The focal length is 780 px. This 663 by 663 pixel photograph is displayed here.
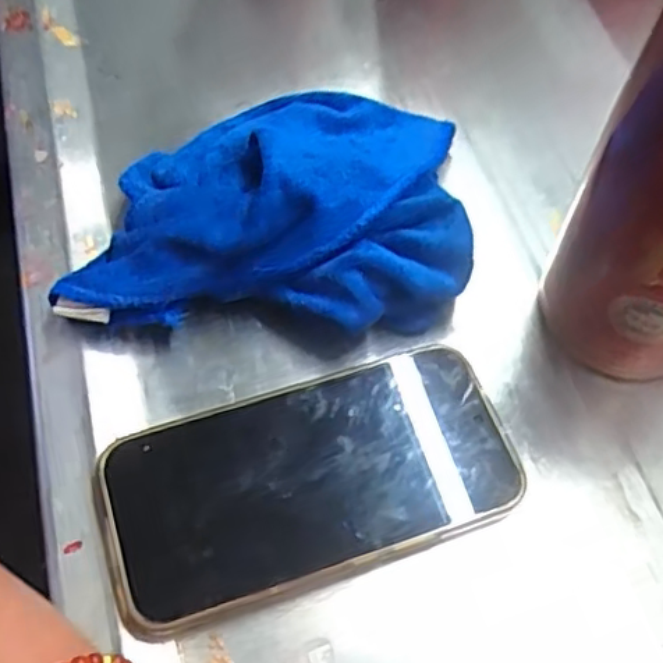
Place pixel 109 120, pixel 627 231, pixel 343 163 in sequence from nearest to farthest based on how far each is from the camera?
pixel 627 231 → pixel 343 163 → pixel 109 120

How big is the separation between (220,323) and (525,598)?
0.228 metres

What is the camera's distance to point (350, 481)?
30.6 cm

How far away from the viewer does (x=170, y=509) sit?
0.296 meters

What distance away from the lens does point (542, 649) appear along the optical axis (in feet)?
1.383

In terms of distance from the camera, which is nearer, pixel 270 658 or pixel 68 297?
pixel 270 658

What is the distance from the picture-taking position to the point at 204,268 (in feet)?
1.082

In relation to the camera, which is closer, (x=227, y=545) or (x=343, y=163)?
(x=227, y=545)

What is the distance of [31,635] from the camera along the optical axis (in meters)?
0.246

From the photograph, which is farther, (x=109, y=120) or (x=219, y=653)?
(x=109, y=120)

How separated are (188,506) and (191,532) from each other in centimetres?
1.0

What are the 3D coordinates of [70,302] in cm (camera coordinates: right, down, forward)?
(-11.1, -1.2, 32.6)

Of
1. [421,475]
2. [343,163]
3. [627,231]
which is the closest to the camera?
[627,231]

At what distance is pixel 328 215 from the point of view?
12.63 inches

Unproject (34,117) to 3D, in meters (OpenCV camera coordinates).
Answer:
(-0.153, -0.110, 0.394)

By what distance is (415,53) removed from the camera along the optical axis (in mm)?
450

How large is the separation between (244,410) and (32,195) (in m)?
0.160

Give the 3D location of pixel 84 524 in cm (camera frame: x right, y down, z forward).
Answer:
(-9.6, 7.5, 29.8)

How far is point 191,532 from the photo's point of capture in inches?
11.48

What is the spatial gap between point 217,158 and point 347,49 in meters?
0.124

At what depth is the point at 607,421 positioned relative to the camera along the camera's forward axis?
381 millimetres

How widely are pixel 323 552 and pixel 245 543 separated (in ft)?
0.096

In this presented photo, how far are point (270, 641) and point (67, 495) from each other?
0.318 feet
